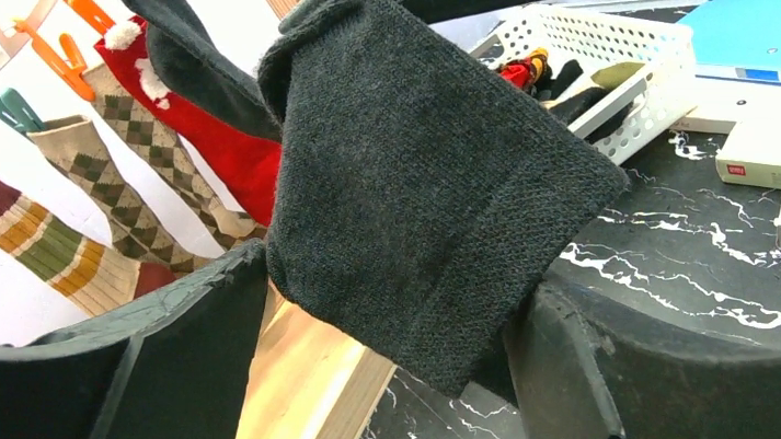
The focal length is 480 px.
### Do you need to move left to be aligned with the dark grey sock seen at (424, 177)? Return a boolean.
false

